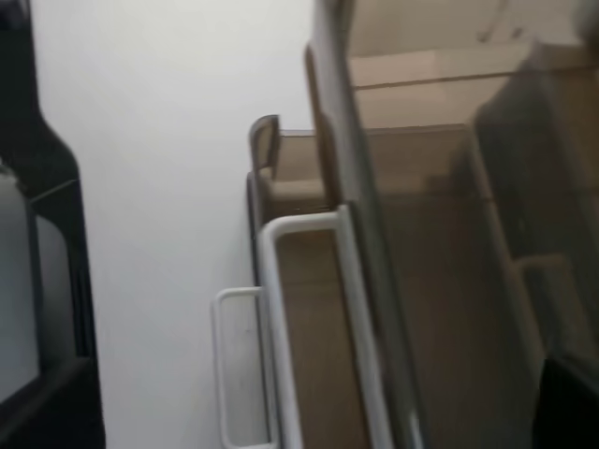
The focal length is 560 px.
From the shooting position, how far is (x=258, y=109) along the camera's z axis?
0.49m

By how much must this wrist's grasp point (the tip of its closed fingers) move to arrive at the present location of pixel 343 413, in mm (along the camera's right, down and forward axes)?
(29, 104, 293)

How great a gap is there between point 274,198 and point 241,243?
0.147 feet

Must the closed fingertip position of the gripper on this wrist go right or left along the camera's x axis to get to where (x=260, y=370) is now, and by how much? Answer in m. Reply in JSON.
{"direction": "left", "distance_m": 0.032}

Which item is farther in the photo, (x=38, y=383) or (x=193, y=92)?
(x=193, y=92)

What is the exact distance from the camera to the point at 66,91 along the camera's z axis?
0.46 meters

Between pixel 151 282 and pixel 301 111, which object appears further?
pixel 301 111

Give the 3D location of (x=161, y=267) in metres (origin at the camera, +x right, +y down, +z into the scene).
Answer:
(-0.104, 0.030, 0.431)

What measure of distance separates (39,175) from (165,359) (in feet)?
0.56

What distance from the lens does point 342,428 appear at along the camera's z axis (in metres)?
0.41

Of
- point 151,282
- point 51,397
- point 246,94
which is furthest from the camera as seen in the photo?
point 246,94

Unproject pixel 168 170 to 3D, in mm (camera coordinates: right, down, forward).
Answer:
(-104, -47, 456)

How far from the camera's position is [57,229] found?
421mm

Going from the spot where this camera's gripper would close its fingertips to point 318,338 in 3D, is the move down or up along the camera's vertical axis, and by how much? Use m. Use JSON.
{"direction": "down", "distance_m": 0.052}

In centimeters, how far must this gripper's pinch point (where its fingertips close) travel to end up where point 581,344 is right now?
23.2

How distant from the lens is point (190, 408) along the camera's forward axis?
0.41m

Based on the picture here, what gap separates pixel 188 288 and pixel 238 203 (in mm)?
80

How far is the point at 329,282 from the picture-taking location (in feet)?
1.45

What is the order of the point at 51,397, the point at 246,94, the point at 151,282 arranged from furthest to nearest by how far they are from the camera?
the point at 246,94
the point at 151,282
the point at 51,397

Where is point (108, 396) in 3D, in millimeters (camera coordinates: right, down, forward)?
(-133, 117, 399)

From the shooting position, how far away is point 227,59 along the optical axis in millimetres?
497

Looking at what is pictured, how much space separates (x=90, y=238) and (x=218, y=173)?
111 mm

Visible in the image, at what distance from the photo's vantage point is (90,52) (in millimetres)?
478

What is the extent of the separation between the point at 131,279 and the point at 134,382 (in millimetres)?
75

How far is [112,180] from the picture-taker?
44.7 centimetres

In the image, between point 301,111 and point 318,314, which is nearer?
point 318,314

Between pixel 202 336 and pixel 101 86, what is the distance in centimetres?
22.3
